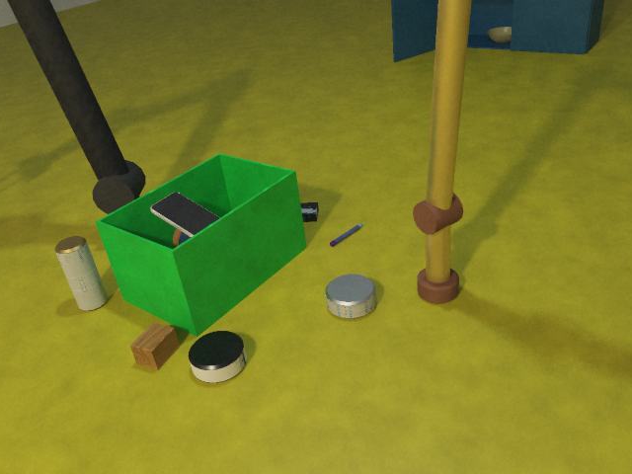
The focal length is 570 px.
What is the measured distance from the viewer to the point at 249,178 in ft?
3.736

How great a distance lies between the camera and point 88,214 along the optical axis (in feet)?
4.516

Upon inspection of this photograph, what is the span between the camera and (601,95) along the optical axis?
165.3 centimetres

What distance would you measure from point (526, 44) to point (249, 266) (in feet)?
5.130

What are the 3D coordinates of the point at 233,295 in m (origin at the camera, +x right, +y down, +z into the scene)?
(-0.144, 0.102, 1.000)

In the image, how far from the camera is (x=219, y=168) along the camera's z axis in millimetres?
1170

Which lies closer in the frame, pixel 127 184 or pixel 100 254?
pixel 127 184

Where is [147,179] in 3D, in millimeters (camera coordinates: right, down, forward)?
(-444, -152, 1513)

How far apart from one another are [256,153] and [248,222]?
2.061 feet

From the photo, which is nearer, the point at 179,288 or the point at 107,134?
the point at 179,288

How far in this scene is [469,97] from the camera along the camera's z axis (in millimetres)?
1760

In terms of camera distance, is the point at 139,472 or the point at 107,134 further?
the point at 107,134

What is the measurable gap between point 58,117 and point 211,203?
1.192 meters

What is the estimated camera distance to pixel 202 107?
1.971 m

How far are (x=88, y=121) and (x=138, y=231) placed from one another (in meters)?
0.236

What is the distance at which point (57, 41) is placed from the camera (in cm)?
101.2

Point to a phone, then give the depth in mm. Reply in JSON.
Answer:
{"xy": [184, 213], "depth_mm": 1012}

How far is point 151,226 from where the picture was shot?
106.6 cm

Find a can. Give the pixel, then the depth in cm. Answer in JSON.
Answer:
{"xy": [351, 296], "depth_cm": 94.1}

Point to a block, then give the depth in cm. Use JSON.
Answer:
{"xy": [155, 346], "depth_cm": 88.1}
